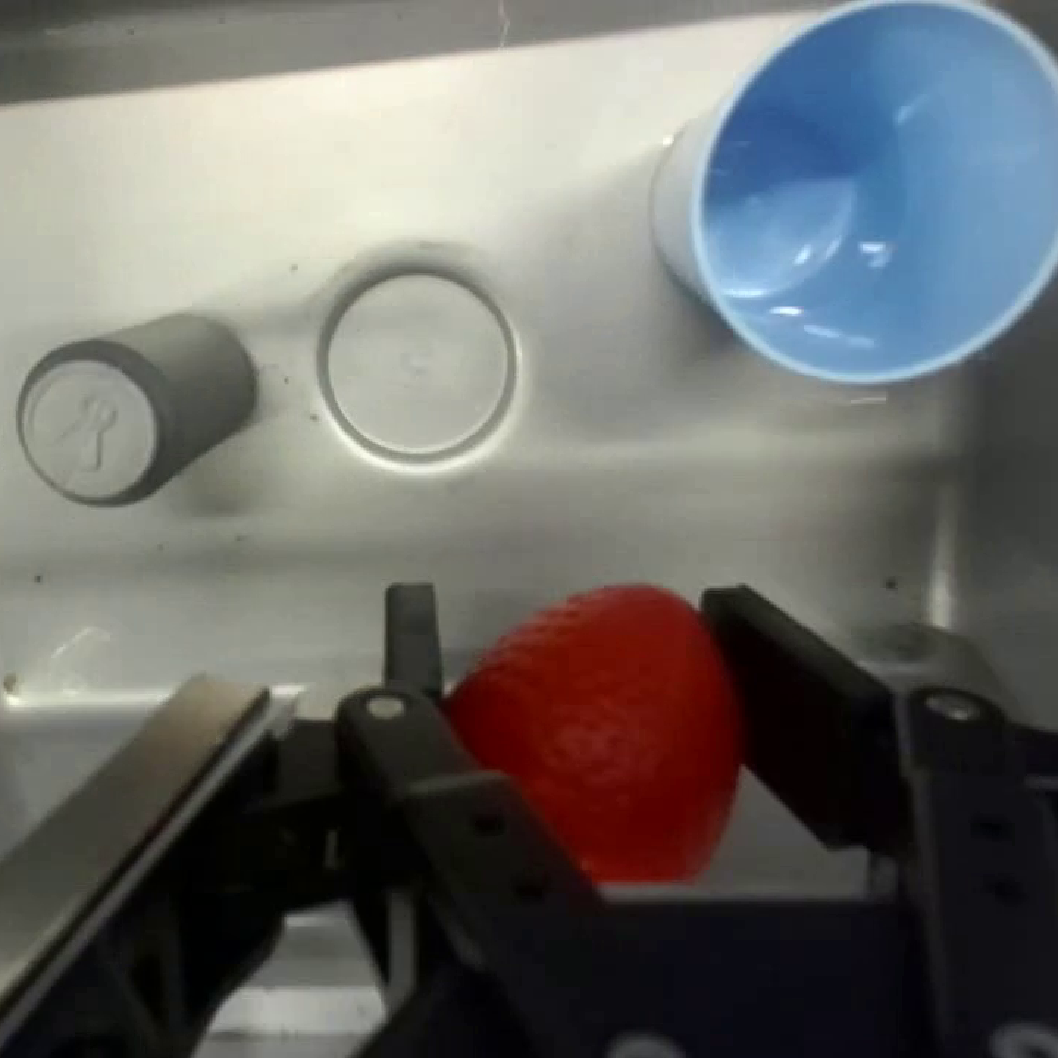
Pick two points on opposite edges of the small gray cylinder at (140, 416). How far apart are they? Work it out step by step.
True size ~ 2.6 cm
Endpoints: (117, 332), (159, 486)
Apparent size = sqrt((159 - 117)**2 + (486 - 332)**2) = 160 px
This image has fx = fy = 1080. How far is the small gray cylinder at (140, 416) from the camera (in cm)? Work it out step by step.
Depth = focal length * true size / apparent size = 1080 * 2.6 / 160 = 17.6 cm
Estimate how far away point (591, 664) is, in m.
0.15
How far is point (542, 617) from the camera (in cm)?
16.8
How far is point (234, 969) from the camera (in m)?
0.12
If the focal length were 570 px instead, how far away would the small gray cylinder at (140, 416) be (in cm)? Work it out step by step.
Depth = focal length * true size / apparent size = 570 * 2.6 / 160 = 9.3 cm
